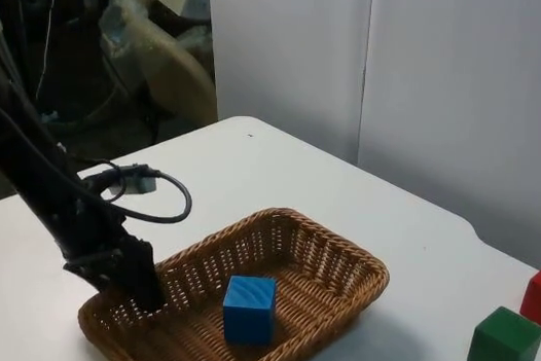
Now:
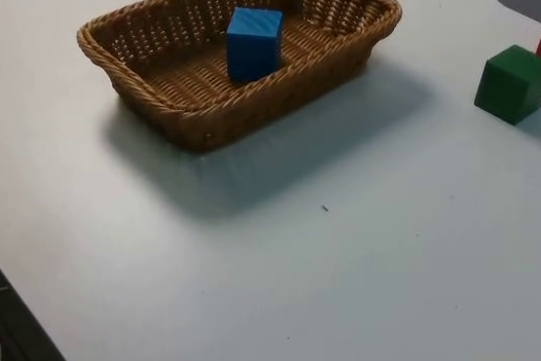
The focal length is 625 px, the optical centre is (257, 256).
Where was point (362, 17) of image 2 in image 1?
[351, 274]
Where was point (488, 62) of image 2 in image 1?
[477, 328]
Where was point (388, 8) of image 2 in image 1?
[375, 272]
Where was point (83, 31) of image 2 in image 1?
[85, 312]
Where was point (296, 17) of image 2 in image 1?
[289, 267]
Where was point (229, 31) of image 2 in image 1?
[226, 302]
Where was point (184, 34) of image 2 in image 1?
[182, 295]
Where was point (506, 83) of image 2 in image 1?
[497, 349]
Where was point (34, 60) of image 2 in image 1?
[37, 324]
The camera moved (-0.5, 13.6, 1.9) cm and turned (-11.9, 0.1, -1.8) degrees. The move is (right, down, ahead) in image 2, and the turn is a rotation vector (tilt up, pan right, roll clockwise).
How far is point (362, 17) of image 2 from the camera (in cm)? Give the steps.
Match in image 1: (351, 274)
Lens distortion: small
Corrected for the turn = (351, 274) rotated by (11.9, -0.1, 1.8) degrees = (353, 146)
Parallax in y = 146 - 17 = 129 px
Pixels from centre = 146 - 256 = -110 px
Depth = (focal length × move down - pixels from centre × move ahead) / parallax = (625 × 13.6 - (-110) × 1.9) / 129 = (8500 - (-209)) / 129 = 8709 / 129 = 67.5 cm
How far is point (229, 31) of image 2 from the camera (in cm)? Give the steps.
Match in image 1: (226, 302)
Lens distortion: small
Corrected for the turn = (226, 302) rotated by (11.9, -0.1, 1.8) degrees = (225, 171)
Parallax in y = 171 - 31 = 140 px
Pixels from centre = 171 - 256 = -85 px
Depth = (focal length × move down - pixels from centre × move ahead) / parallax = (625 × 13.6 - (-85) × 1.9) / 140 = (8500 - (-161.5)) / 140 = 8661.5 / 140 = 61.9 cm
